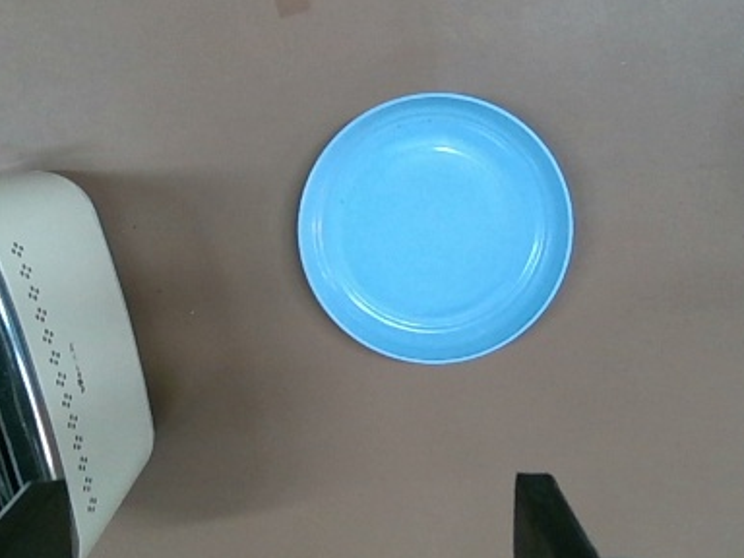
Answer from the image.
Looking at this photo, is the blue plate or the toaster farther from where the picture was taken? Answer in a sentence.
=> For the blue plate versus the toaster, the deeper object is the blue plate.
How far is the toaster at 4,254 from the blue plate at 436,206 in centimeters? Answer in a sentence.
=> The direct distance between the toaster at 4,254 and the blue plate at 436,206 works out to 29.6 cm.
Would the blue plate go between two walls 40 cm apart? Return a boolean.
=> true
